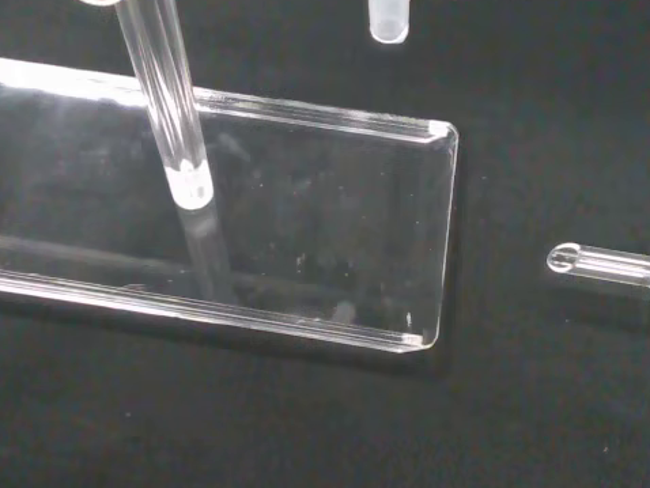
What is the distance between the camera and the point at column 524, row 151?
Around 34.0cm

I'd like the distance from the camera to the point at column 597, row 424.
Around 29.5cm

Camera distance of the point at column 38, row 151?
Around 33.1cm

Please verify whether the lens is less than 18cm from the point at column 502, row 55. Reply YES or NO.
NO

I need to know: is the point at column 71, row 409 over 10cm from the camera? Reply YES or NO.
YES

